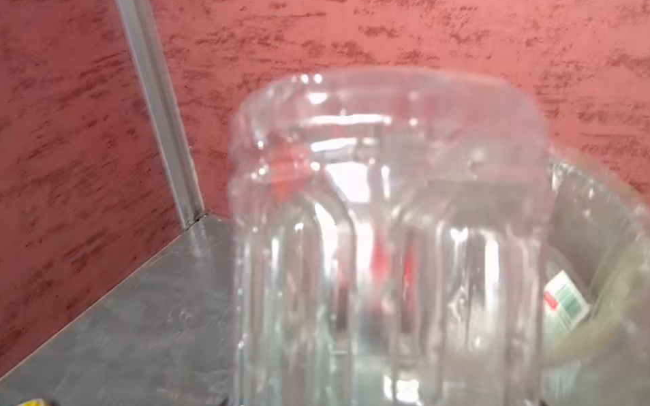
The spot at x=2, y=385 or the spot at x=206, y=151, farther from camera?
The spot at x=206, y=151.
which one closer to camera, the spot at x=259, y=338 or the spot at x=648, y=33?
The spot at x=259, y=338.
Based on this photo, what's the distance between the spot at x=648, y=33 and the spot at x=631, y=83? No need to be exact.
5 centimeters.
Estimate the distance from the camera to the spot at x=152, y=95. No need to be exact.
84 centimeters.
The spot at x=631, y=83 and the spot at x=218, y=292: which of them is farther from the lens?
The spot at x=218, y=292.
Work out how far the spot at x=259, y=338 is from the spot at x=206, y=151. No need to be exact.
83 centimeters.
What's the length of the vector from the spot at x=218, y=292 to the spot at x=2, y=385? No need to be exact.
28 centimeters.
